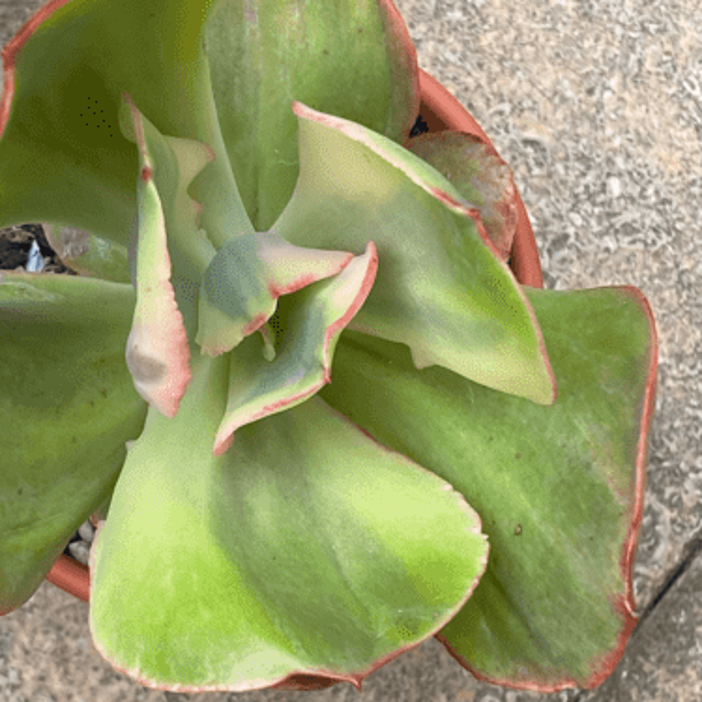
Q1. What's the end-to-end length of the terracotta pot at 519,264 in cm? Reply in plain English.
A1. Estimated 8.2cm.

